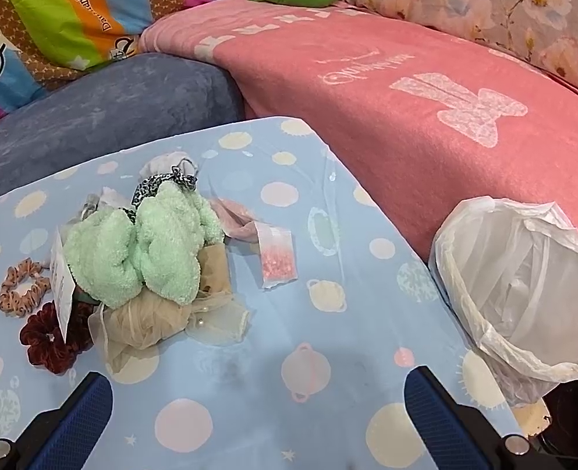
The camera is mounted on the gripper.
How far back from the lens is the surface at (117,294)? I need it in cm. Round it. Its depth is about 25 cm.
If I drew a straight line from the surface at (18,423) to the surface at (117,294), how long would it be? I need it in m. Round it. Approximately 0.18 m.
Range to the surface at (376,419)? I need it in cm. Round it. The depth is 25 cm.
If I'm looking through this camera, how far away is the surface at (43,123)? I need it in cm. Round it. Around 66 cm.
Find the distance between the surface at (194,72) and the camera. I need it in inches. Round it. Approximately 31 in.
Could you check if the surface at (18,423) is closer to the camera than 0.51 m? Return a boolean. true
